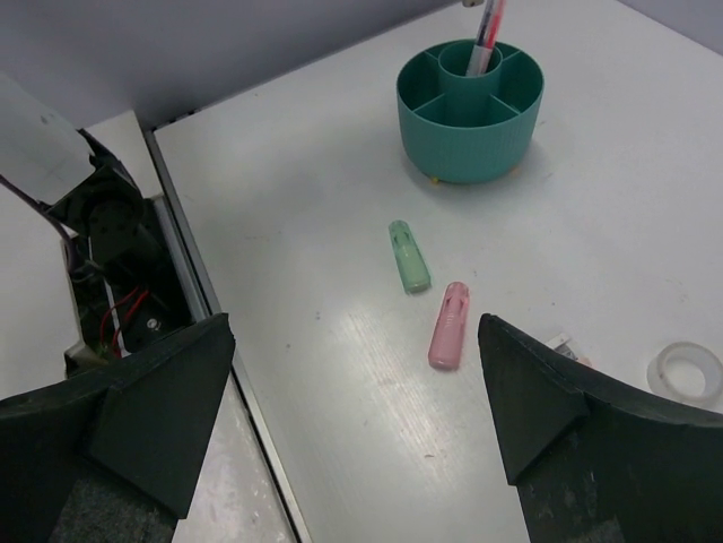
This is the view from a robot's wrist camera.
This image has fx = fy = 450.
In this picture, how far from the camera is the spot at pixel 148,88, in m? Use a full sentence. The spot at pixel 148,88 is at a depth of 0.633 metres.
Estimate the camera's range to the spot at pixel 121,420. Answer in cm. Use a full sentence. From the viewpoint of this photo, the spot at pixel 121,420 is 8.4 centimetres away.
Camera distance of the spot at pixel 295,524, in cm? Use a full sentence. Seen from the camera, the spot at pixel 295,524 lies at a depth of 33.8 centimetres.
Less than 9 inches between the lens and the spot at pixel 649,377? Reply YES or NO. NO
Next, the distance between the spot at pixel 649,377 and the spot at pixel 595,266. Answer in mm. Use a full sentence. A string stretched from the spot at pixel 649,377 to the spot at pixel 595,266 would measure 112 millimetres.
